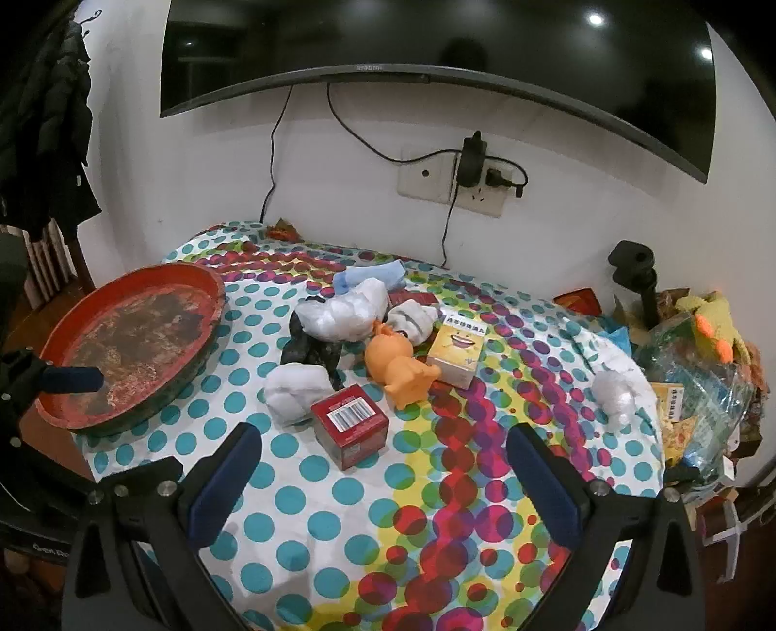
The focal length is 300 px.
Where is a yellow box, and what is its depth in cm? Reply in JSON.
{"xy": [456, 349], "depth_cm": 30.4}
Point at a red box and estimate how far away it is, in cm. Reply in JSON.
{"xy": [351, 428], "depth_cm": 20.8}
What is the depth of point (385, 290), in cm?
35.7
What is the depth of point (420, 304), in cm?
36.2
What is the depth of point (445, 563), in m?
0.168
